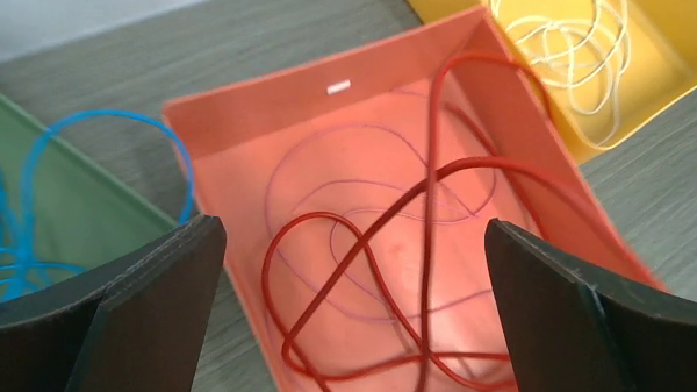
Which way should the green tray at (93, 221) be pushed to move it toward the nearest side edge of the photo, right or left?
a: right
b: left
b: left
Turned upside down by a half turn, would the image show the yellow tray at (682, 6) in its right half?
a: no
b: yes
a: no
